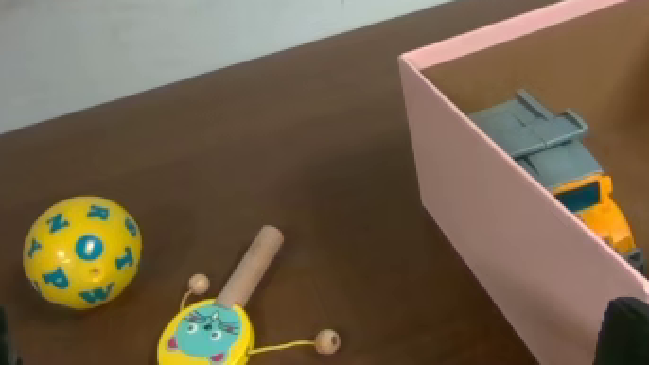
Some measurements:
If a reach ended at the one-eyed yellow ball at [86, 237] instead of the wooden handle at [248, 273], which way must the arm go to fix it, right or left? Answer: right
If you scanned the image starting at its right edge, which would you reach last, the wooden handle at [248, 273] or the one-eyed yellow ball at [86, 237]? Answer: the one-eyed yellow ball
